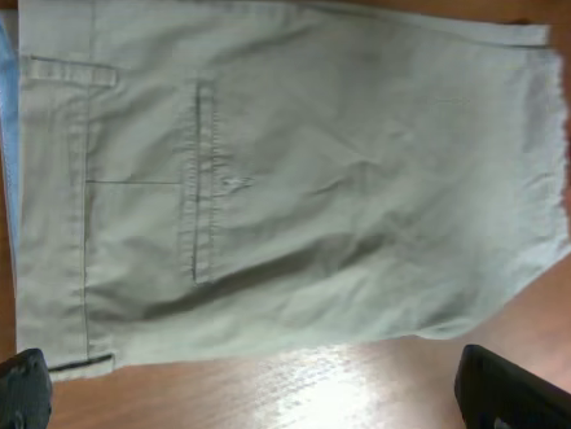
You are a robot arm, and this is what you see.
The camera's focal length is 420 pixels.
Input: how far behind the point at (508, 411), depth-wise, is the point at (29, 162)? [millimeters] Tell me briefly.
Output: 161 millimetres behind.
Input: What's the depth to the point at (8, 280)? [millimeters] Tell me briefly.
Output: About 233 millimetres from the camera.
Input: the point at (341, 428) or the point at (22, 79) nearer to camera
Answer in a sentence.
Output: It looks like the point at (22, 79) is nearer.
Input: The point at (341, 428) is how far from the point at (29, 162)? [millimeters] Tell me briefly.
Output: Straight line: 320 millimetres.
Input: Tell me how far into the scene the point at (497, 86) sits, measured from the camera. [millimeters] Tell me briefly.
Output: 488 millimetres or so.
